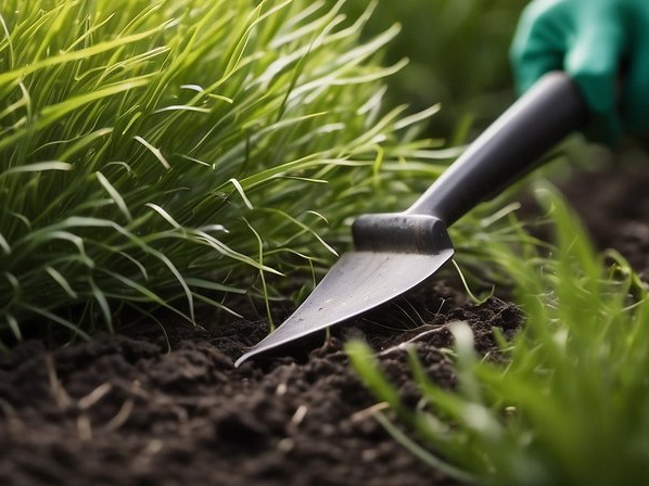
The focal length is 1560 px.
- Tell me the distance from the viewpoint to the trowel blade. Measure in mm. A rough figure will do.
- 789 millimetres
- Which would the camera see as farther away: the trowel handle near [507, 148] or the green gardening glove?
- the green gardening glove
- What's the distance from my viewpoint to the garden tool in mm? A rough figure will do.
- 814 millimetres
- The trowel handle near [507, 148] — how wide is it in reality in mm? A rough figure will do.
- 32 millimetres
